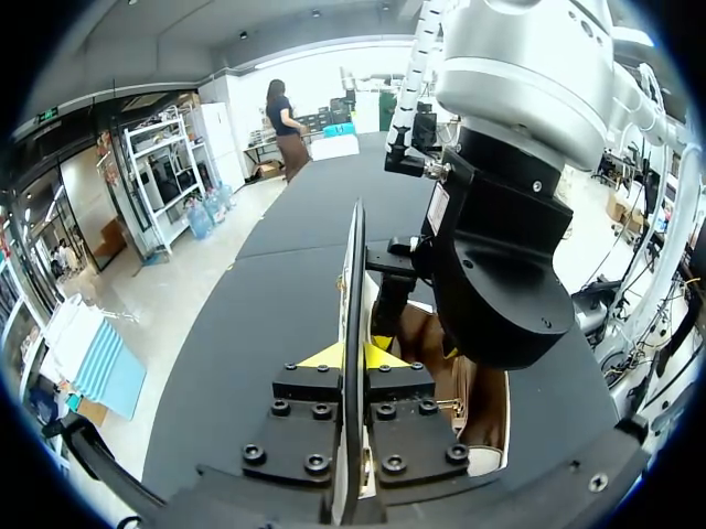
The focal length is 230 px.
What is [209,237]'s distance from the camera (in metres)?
2.742

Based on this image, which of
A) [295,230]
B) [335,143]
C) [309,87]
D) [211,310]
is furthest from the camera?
[309,87]

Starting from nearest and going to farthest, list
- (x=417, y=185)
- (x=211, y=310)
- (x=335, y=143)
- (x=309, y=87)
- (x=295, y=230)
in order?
(x=211, y=310) < (x=295, y=230) < (x=417, y=185) < (x=335, y=143) < (x=309, y=87)

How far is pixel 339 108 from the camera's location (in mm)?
4290

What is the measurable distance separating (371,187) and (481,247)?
748mm

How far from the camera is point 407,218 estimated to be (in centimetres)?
58.8

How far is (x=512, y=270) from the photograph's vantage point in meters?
0.101

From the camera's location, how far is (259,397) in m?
0.256

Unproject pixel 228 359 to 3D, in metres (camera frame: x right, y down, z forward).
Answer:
(-0.196, 0.155, 0.309)

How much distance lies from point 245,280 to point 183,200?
3.790 meters

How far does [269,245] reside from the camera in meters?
0.578

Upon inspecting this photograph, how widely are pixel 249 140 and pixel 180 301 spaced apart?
4561mm

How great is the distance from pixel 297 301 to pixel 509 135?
385 mm

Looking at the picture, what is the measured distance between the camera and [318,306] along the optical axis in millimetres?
384

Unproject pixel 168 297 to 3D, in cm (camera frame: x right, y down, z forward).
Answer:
(-185.9, 35.1, 179.2)

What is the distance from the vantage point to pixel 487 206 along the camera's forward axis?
0.103m

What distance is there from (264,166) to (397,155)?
18.553 ft

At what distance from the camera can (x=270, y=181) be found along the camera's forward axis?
15.001 feet

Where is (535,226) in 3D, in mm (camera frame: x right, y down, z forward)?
(102, -20, 101)

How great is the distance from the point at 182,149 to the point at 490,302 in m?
4.594

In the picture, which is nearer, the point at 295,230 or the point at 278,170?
the point at 295,230

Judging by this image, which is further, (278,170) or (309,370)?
(278,170)

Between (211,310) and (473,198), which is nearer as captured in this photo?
(473,198)
